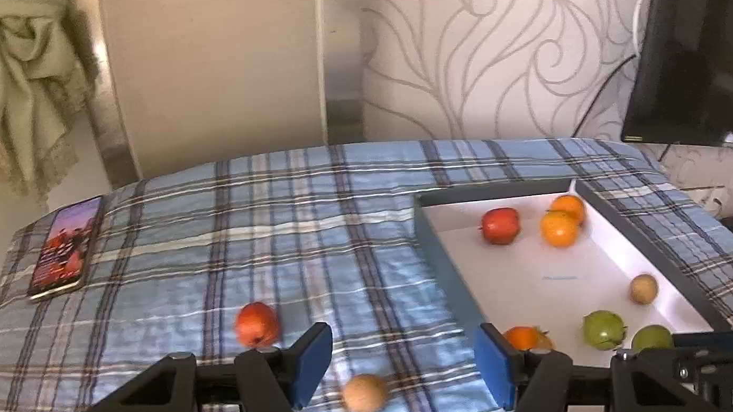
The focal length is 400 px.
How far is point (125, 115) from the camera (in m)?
0.42
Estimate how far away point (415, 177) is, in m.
0.42
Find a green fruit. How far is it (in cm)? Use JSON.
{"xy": [603, 326], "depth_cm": 23.5}
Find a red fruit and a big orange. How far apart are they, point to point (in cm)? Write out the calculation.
Red fruit: pixel (500, 224), depth ≈ 32.4 cm
Big orange: pixel (559, 228), depth ≈ 32.7 cm
Gap in the image plane ≈ 5.5 cm
Depth gap = 32.7 - 32.4 = 0.3 cm
Straight-line distance = √(gap in the image plane² + depth gap²) = √(5.5² + 0.3²) = 5.5 cm
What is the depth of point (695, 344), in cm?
17.7
